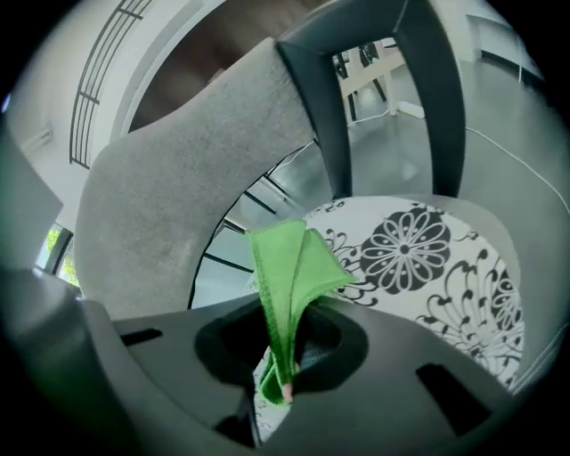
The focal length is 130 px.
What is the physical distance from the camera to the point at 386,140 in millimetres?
605

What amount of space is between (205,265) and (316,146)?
180.8 cm

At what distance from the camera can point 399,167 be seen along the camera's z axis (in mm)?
527

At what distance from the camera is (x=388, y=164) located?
569 mm

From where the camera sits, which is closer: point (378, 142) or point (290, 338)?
point (290, 338)

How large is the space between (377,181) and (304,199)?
45.5 centimetres

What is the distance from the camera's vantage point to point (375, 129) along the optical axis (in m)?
0.669

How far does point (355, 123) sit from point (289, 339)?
1232mm

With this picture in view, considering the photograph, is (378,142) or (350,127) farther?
(350,127)

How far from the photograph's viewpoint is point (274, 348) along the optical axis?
0.099 m

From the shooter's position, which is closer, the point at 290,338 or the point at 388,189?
the point at 290,338

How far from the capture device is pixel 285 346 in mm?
99

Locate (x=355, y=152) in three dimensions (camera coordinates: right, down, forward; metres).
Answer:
(0.446, -0.463, 0.722)

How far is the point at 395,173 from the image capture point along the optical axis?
53.4 centimetres

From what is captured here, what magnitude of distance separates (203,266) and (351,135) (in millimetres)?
2092

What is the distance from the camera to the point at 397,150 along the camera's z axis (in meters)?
0.547

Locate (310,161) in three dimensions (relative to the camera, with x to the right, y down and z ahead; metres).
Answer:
(0.198, -0.497, 0.958)

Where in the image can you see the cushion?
(428,259)

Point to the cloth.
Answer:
(291, 272)
